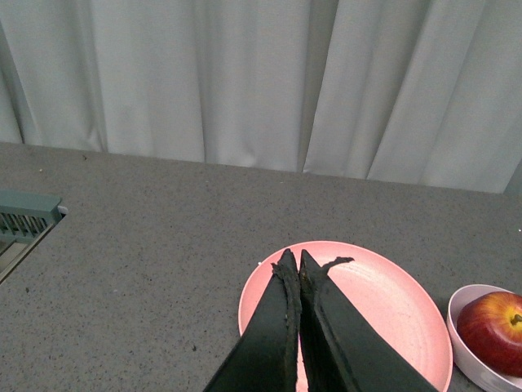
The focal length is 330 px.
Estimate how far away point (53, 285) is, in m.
0.409
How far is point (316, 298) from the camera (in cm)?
7.7
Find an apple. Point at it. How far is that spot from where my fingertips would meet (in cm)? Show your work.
Where the fingertips would meet: at (293, 260), depth ≈ 10.2 cm
Apple: at (490, 320), depth ≈ 32.0 cm
Ahead = object depth - fingertip depth = 32.0 - 10.2 = 21.8 cm
Right of the fingertips ≈ 21.9 cm
Down from the fingertips ≈ 10.0 cm
Total distance = √(ahead² + right² + down²) = √(21.8² + 21.9² + 10.0²) = 32.5 cm
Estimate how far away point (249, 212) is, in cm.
54.5
